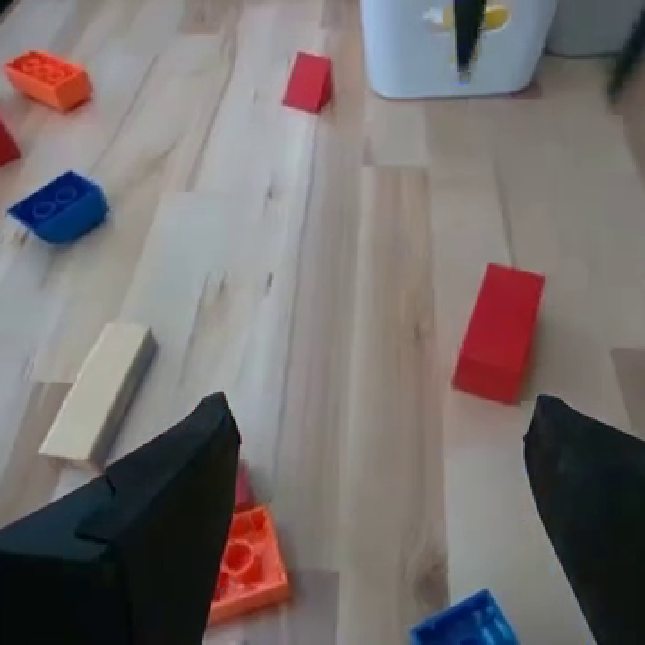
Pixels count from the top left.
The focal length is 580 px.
[request] pointing at the orange block at column 251, row 579: required horizontal and vertical move
[reply] Left by 3.8 centimeters and down by 10.8 centimeters
[request] How far is it from the fingertips to the blue brick at column 63, row 208?
[reply] 30.8 centimeters
[request] To center the gripper on the small red block at column 497, row 339, go left or right?
[reply] Right
[request] remaining end effector advance to the small red block at column 497, row 339?
[reply] 14.9 centimeters
[request] What is the projected distance from the fingertips to the orange block at column 251, row 579 along the approach direction?
[reply] 7.6 centimeters
